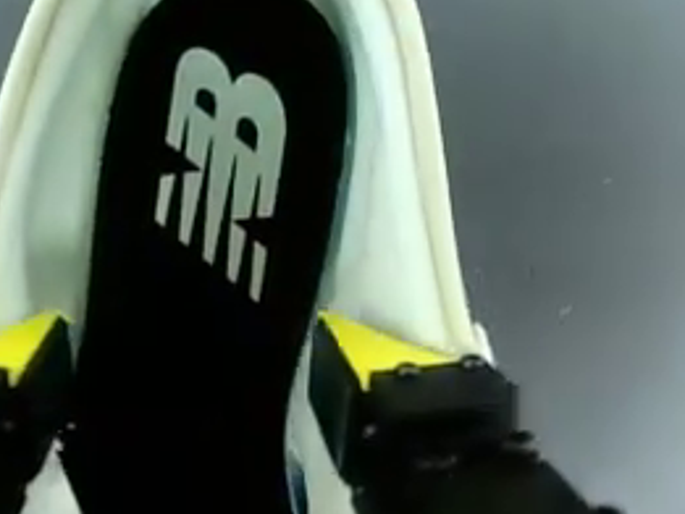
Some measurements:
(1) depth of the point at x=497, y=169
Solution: approximately 194 millimetres
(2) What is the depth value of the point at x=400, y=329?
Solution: approximately 110 millimetres
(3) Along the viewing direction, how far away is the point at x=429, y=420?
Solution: approximately 84 millimetres
